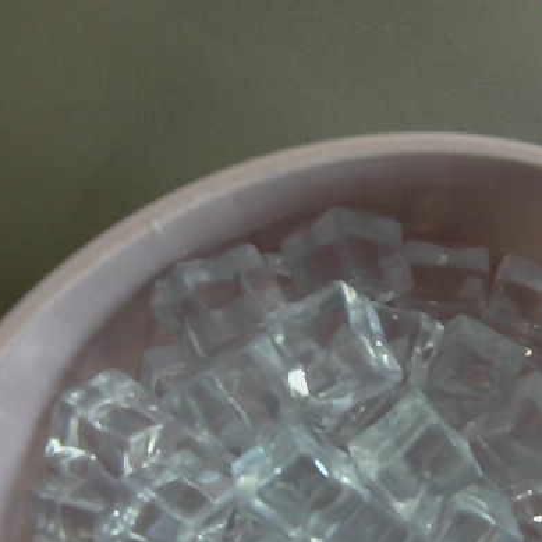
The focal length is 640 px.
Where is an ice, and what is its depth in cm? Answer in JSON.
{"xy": [353, 247], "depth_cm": 16.3}
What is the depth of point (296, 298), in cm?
16.2
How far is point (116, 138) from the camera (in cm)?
19.0
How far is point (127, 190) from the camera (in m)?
0.193
